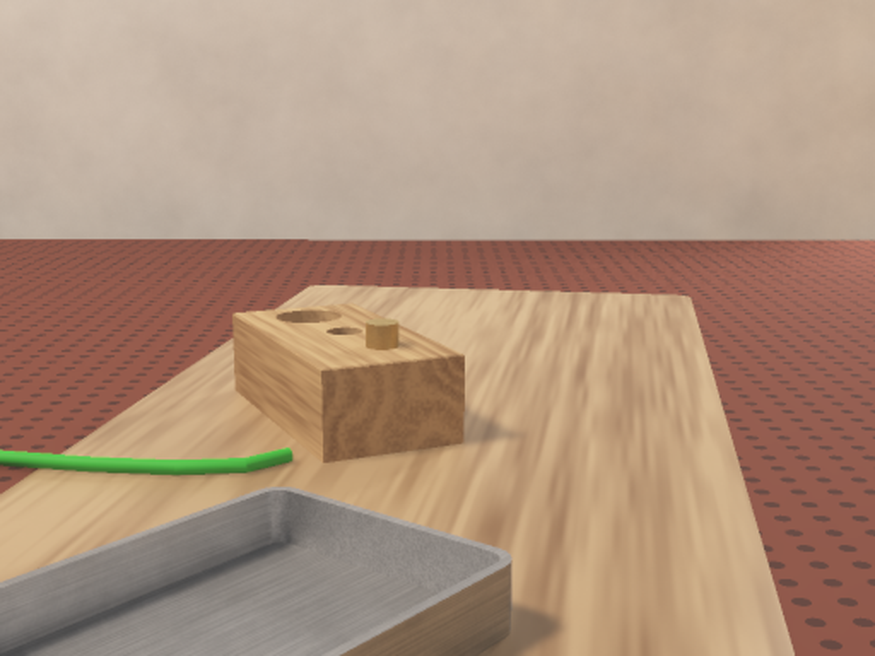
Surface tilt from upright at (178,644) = 90 degrees
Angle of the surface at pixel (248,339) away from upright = 0 degrees
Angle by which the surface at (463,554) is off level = 89 degrees
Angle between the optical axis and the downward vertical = 78 degrees
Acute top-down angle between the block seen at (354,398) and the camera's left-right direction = 65 degrees
